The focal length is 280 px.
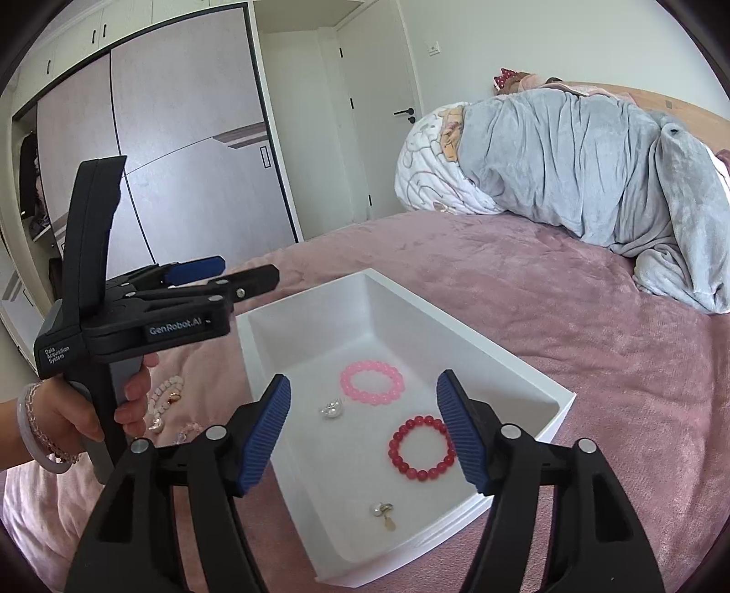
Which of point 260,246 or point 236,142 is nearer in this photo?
point 236,142

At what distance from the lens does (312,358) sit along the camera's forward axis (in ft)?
1.223

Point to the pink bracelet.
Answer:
(372, 382)

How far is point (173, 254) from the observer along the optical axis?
1.367 m

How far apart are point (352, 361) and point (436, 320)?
15.2 cm

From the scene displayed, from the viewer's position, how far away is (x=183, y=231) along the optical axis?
1.357 m

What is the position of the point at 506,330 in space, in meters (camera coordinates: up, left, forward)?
(-0.037, -0.199, 0.358)

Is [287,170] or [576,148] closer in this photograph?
[576,148]

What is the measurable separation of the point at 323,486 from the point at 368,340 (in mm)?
218

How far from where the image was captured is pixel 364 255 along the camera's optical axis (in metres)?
0.590

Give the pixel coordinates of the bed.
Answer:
[616,365]

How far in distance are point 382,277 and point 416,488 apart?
23.7 cm

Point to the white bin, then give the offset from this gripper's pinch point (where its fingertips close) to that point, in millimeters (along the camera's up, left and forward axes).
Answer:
[516, 361], offset (-6, -110, 53)

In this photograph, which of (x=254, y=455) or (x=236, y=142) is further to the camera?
(x=236, y=142)

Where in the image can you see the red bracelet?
(422, 448)

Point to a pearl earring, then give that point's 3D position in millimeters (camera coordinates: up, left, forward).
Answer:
(382, 512), at (-174, -15, 185)

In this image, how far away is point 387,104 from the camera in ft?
5.557

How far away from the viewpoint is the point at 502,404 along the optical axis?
19.2 centimetres

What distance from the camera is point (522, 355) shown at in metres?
0.307

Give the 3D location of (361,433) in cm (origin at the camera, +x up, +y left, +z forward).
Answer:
(-13.1, 0.4, 26.1)

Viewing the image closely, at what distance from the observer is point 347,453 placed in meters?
0.243

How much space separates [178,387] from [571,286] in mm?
664
